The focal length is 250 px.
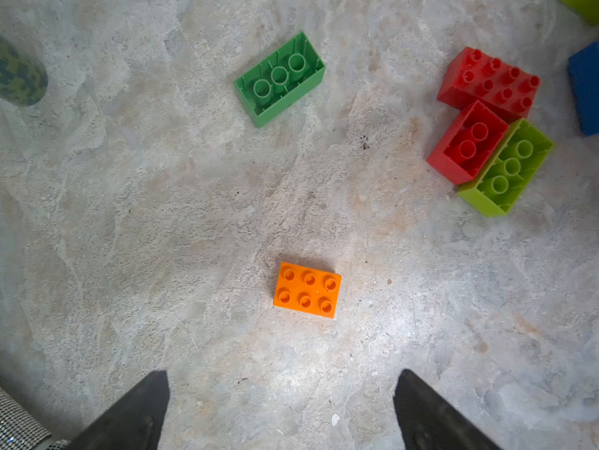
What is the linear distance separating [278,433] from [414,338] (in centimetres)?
13.2

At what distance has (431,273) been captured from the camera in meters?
0.217

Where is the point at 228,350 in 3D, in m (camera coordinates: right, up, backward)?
(-0.058, -0.095, -0.197)

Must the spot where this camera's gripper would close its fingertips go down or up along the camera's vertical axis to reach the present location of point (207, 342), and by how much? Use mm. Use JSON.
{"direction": "down", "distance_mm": 35}

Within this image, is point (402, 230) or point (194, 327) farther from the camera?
point (402, 230)

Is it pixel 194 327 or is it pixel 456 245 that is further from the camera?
pixel 456 245

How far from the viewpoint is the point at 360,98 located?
0.714 ft

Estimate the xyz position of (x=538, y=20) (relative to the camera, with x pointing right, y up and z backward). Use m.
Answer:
(0.201, 0.161, -0.236)

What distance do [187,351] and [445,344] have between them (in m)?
0.210

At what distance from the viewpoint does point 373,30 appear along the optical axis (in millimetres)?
221

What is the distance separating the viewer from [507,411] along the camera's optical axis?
213mm

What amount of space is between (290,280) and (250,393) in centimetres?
9.5

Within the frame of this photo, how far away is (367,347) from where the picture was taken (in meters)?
0.206

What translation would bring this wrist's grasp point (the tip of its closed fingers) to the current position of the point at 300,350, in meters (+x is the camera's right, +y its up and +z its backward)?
(0.007, -0.042, -0.109)

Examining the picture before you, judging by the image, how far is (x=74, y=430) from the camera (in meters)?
0.182

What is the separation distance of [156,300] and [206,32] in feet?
0.685

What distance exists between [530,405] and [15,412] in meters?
0.399

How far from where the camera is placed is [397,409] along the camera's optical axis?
9.1cm

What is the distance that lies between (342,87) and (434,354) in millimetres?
219

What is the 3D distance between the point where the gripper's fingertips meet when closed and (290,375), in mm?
122

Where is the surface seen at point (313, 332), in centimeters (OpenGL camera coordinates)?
(1.1, -8.3, -20.3)

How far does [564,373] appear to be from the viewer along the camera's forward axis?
21.9 centimetres

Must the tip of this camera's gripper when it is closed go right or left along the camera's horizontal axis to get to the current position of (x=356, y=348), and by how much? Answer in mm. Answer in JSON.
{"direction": "right", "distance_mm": 52}

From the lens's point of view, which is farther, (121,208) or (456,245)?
(456,245)

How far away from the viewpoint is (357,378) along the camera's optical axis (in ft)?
0.666
